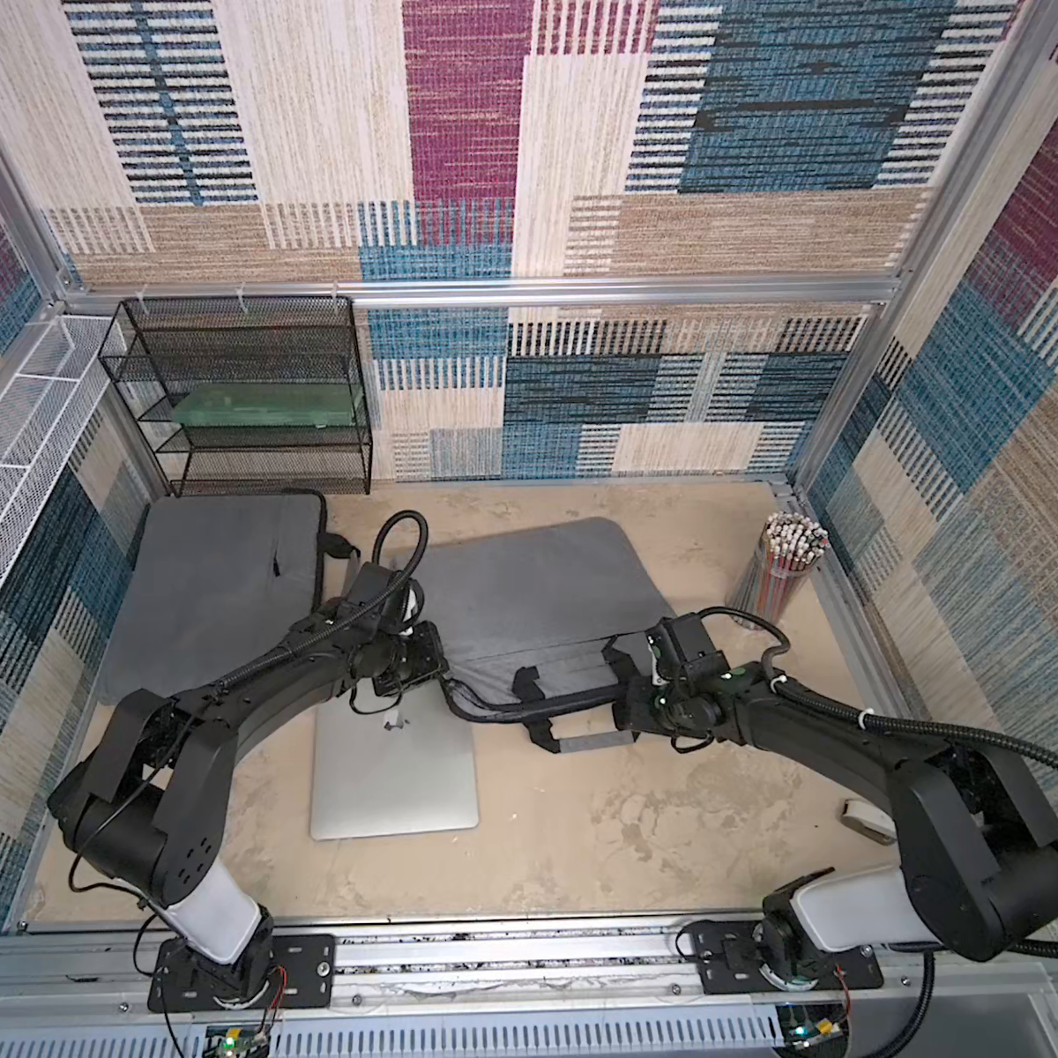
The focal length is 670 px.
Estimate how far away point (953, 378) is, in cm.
88.9
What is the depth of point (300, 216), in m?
0.883
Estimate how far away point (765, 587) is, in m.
0.966
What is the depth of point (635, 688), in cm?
83.7
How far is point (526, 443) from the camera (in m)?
1.209
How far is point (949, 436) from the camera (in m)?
0.901
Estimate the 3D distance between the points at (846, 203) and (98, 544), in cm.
118.9
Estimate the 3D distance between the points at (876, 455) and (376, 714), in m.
0.873
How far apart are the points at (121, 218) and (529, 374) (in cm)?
62.0
